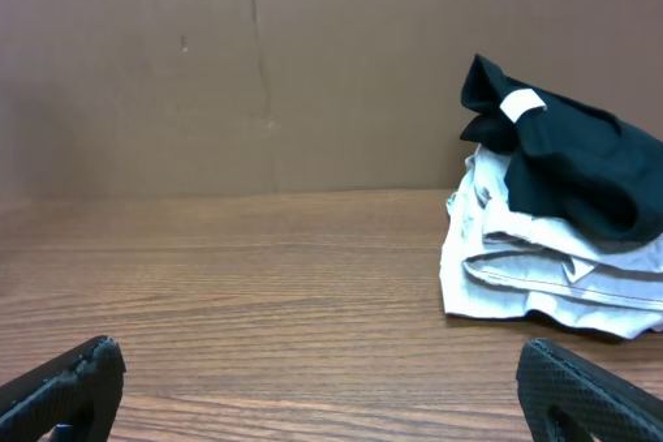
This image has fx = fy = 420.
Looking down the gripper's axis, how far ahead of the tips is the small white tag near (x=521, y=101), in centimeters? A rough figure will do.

around 30 centimeters

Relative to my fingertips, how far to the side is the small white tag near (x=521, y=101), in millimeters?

right: 173 millimeters

